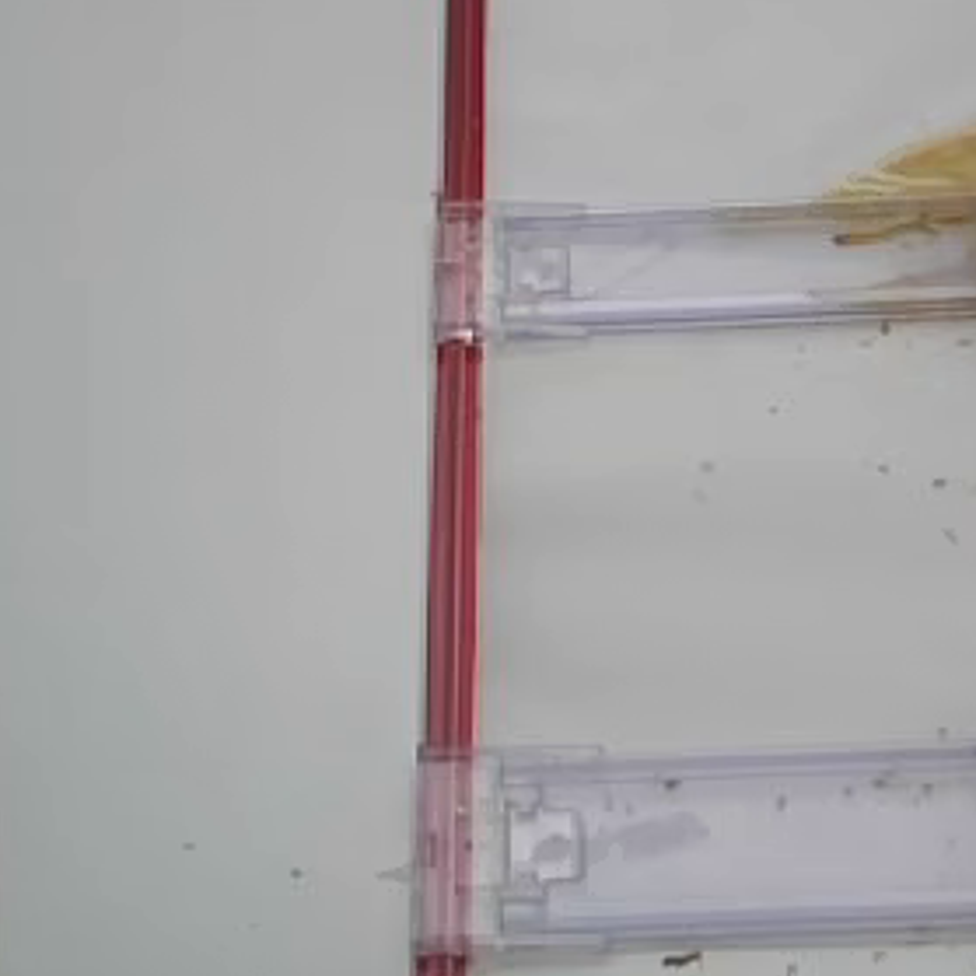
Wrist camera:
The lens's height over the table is 32.8cm.
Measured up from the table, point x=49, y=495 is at 0.0cm.
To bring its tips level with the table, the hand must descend 21.2cm.
